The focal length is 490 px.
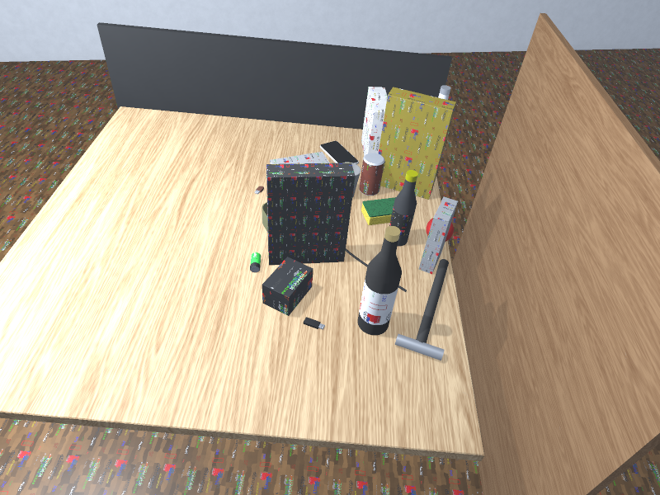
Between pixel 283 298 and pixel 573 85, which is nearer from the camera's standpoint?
pixel 283 298

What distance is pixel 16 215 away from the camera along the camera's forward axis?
2466 mm

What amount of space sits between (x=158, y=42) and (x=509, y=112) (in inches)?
49.03

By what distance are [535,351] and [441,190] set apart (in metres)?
1.65

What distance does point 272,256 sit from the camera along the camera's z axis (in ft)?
4.18

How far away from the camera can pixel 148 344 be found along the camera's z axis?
1095mm

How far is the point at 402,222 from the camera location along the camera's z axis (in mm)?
1326

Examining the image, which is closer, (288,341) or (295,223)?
(288,341)

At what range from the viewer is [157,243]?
132.6 centimetres

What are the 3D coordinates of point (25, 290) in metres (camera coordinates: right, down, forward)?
(-0.738, 0.105, 1.179)

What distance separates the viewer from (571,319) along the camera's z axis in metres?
1.18

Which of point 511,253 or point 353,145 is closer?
point 511,253

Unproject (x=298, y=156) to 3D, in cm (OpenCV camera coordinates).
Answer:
(-10.8, -31.1, 166.0)

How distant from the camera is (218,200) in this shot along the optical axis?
1479mm

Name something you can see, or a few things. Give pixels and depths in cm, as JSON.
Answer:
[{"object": "box", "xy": [308, 211], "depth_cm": 118.6}, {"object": "hammer", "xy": [427, 319], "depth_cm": 117.1}, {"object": "bottle", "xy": [405, 207], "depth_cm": 129.2}, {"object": "phone", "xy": [338, 153], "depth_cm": 169.8}]

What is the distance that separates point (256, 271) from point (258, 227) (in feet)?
0.59

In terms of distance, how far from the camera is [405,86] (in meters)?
1.71

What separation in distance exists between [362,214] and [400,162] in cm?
20.4
